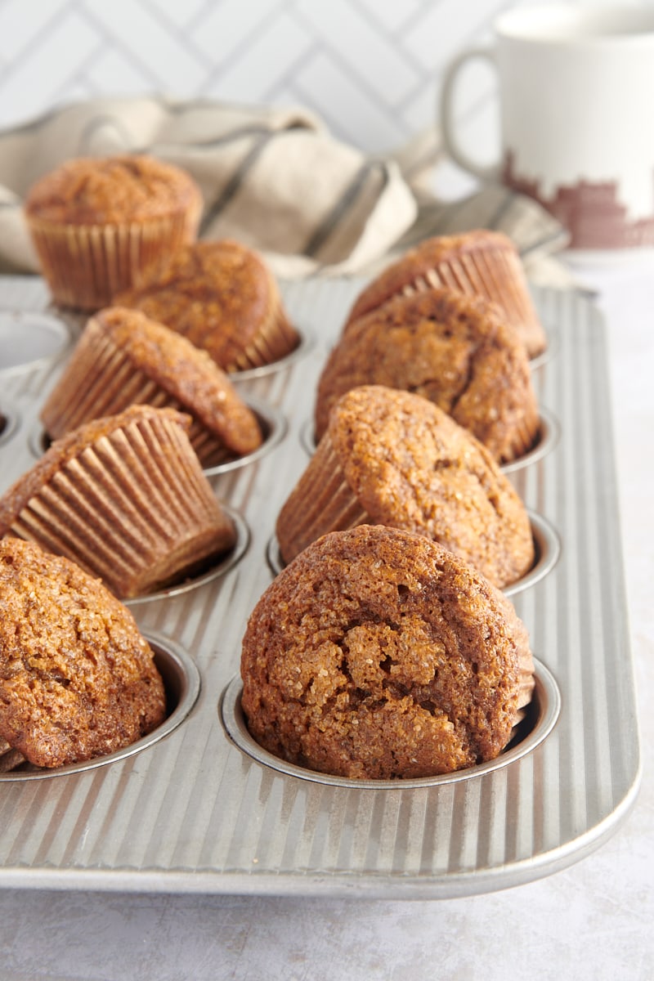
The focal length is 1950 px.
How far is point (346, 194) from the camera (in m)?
0.858
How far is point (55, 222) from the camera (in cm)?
75.3
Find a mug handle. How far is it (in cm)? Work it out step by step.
Pixel: (449, 114)
Edges: (461, 52), (466, 170)
Span in the image = √((466 - 461)² + (170 - 52)²) = 118 px
True span ≈ 5.5 cm
Depth = focal length × true span / span in the image = 1950 × 5.5 / 118 = 90.9 cm
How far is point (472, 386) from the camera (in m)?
0.597
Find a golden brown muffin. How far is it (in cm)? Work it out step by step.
Pixel: (382, 660)
Edges: (244, 648), (531, 670)
Span in the image = √((531 - 244)² + (670 - 648)²) = 288 px
True span ≈ 7.0 cm
Depth = focal length × true span / span in the image = 1950 × 7.0 / 288 = 47.4 cm
